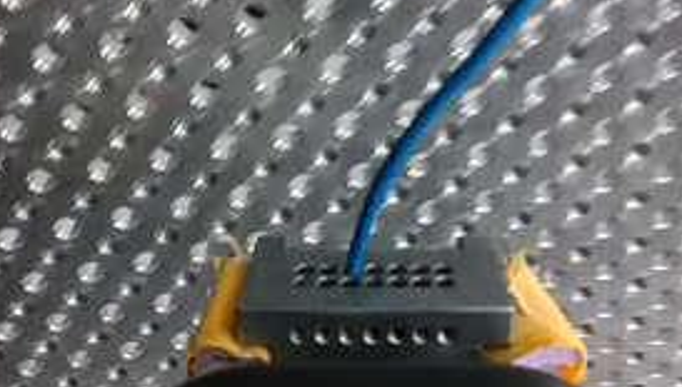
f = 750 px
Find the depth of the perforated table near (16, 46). 8.6in
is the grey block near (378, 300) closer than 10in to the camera yes
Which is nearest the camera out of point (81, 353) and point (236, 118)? point (236, 118)
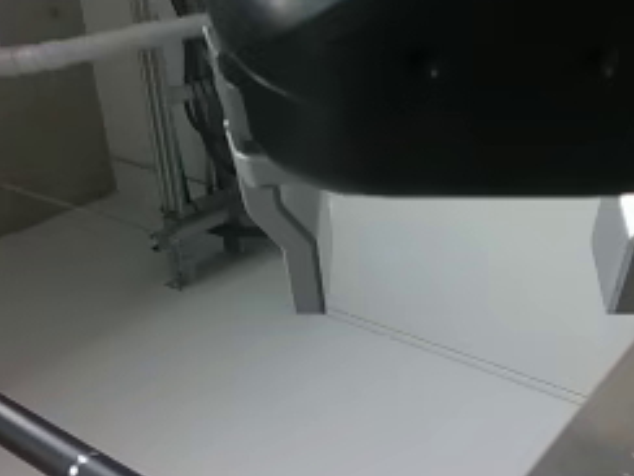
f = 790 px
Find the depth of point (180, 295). 83.7in
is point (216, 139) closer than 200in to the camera yes
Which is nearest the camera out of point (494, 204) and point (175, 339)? point (494, 204)
